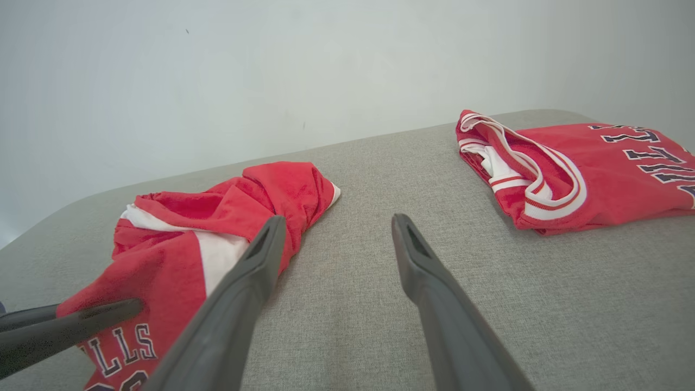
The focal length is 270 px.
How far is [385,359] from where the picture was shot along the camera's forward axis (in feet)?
0.55

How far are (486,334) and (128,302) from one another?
0.20 metres

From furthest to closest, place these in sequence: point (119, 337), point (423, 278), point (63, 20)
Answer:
point (63, 20), point (119, 337), point (423, 278)

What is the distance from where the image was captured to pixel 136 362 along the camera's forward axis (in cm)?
16.0

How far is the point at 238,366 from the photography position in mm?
68

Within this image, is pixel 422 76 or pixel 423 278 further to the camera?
pixel 422 76

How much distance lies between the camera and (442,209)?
0.844 feet

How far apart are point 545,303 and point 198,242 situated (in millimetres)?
241

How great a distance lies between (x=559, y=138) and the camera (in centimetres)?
26.5

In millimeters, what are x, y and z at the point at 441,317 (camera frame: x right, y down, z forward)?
(24, 26, 68)

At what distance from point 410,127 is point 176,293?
0.61 m

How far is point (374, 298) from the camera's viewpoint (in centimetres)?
19.8

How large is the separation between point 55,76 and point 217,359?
3.092ft

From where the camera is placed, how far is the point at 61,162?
720 mm

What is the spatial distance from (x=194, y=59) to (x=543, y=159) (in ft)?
2.28

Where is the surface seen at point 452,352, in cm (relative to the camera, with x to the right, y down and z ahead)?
(2.4, 3.2, 6.1)

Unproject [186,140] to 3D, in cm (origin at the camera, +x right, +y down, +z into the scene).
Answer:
(-41.9, -19.5, 68.2)

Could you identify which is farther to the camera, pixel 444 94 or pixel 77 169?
pixel 77 169

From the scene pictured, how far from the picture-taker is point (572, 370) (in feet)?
0.47

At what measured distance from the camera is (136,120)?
0.66 metres

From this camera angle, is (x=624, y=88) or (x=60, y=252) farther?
(x=624, y=88)

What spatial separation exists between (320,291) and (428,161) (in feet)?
0.71

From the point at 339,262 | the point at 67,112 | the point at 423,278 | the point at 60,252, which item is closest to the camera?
the point at 423,278
